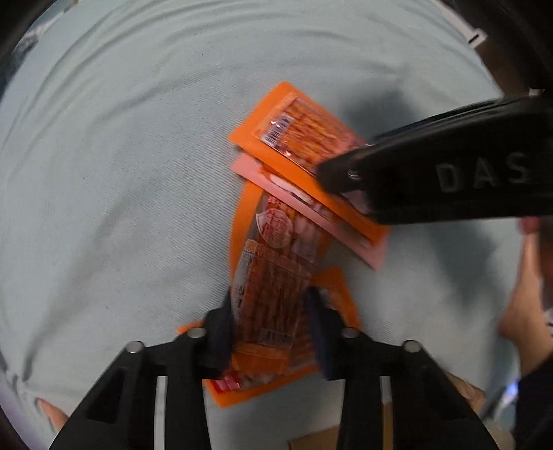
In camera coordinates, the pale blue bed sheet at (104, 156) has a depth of 10.3 centimetres.
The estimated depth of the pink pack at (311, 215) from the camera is 11.1 centimetres.
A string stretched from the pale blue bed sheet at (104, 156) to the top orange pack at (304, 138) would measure 13.2 centimetres.
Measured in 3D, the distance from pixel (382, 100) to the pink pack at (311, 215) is 11.5 centimetres.
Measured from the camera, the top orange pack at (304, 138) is 10.8 centimetres away.
